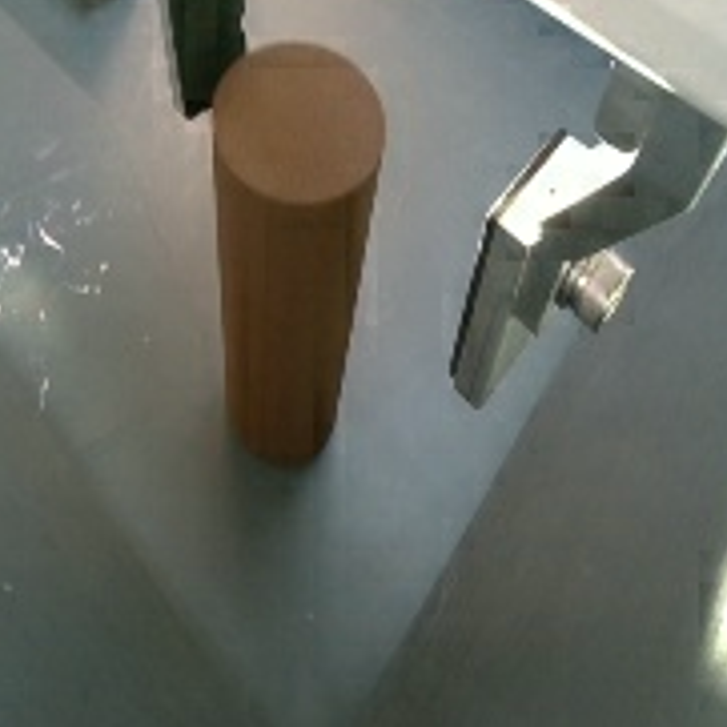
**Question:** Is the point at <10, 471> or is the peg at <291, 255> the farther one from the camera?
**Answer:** the point at <10, 471>

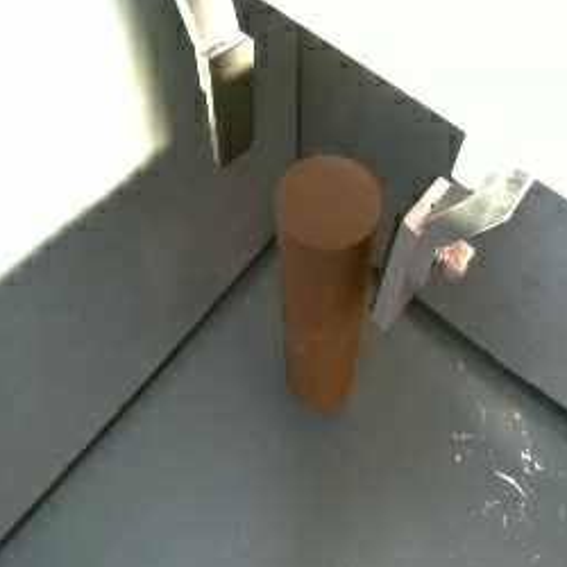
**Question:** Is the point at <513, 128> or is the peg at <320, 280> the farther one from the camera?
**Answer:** the peg at <320, 280>

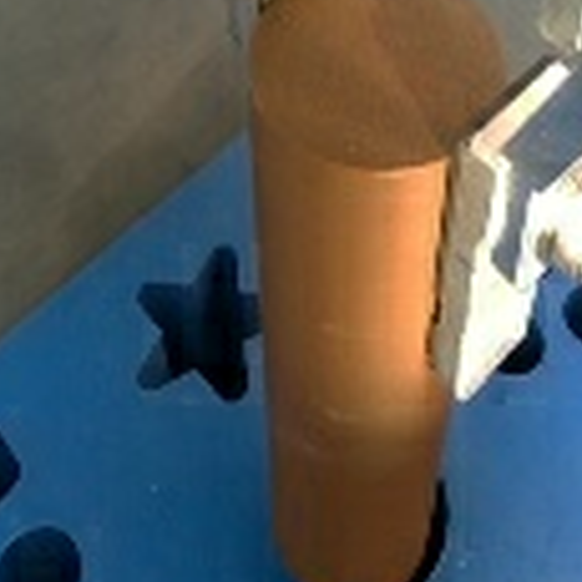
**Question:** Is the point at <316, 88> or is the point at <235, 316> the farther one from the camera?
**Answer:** the point at <235, 316>

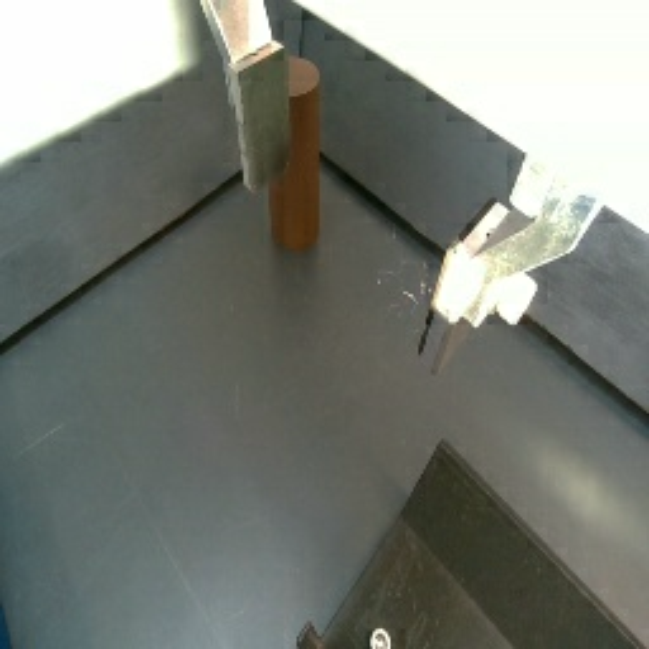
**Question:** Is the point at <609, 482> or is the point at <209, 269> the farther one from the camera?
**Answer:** the point at <209, 269>

